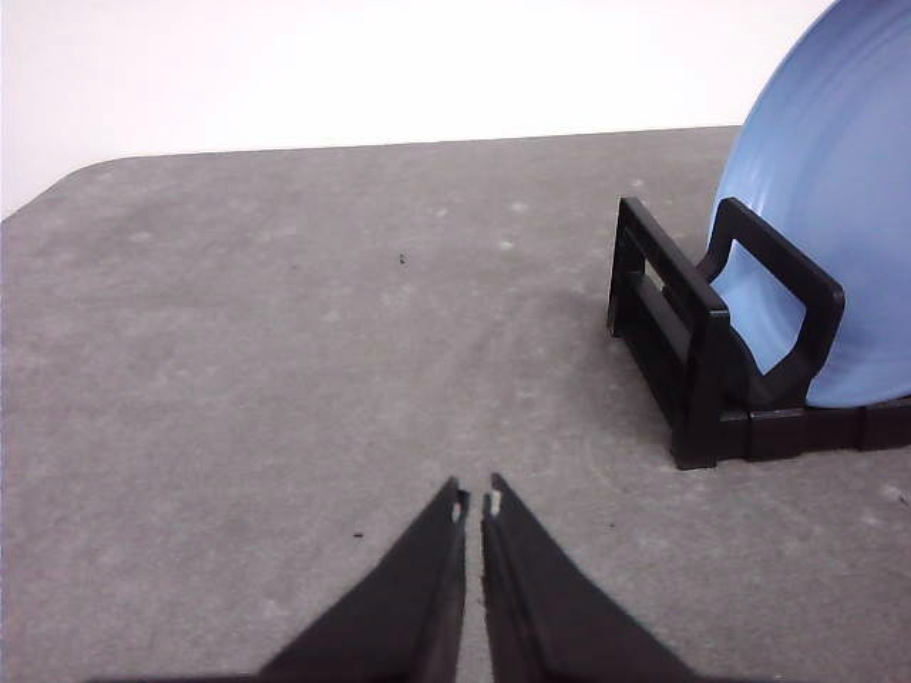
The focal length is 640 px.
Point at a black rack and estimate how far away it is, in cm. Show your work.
Pixel: (726, 409)
Edge pixels: (742, 204), (769, 459)
Size in the image = √((769 − 742)² + (459 − 204)²) = 256 px
True size ≈ 12.3 cm
Depth = focal length × true size ÷ size in the image = 640 × 12.3 ÷ 256 = 30.8 cm
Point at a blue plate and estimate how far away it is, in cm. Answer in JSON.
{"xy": [820, 157], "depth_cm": 33.2}
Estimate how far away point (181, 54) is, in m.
0.641
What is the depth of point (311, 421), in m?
0.314
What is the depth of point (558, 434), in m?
0.300
